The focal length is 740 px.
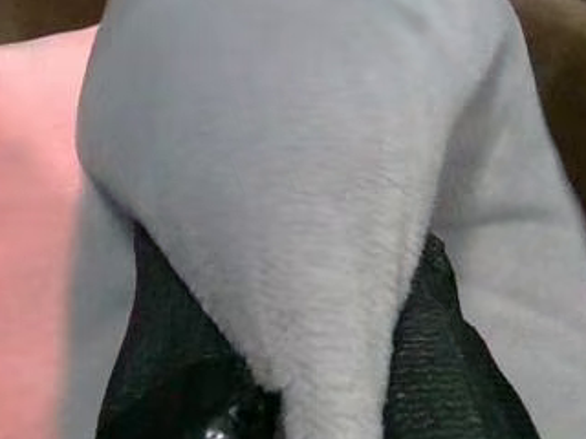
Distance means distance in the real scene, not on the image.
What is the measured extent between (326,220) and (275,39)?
0.073 feet

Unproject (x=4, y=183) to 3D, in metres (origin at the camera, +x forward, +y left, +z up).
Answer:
(0.460, 0.183, 0.022)

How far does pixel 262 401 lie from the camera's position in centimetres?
5.9

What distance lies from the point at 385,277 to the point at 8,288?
43.6cm

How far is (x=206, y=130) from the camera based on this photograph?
0.069m

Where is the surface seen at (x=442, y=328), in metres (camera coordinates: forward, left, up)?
(0.064, -0.012, -0.009)

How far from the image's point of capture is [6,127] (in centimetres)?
46.6

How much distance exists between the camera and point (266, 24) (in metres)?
0.076

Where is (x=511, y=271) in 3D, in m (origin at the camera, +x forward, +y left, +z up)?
(0.133, -0.037, -0.009)

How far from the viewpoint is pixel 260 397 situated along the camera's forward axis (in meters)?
0.059

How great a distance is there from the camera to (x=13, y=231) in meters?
0.461

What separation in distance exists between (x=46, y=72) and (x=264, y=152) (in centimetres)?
48.0

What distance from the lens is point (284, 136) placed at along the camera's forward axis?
65mm

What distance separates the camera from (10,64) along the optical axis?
492mm

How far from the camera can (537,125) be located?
5.39 inches

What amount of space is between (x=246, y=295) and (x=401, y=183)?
0.055 ft

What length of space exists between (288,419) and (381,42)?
39 millimetres
